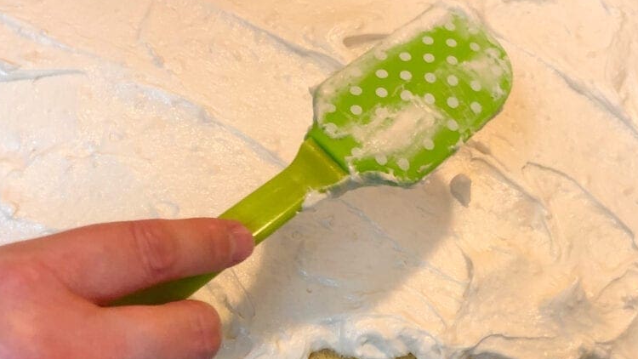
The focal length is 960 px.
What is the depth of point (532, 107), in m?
0.43
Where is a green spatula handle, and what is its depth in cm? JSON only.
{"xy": [261, 213], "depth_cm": 34.0}
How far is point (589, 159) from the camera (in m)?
0.42
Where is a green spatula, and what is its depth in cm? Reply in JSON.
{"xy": [378, 126], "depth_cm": 35.8}
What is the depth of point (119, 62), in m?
0.41
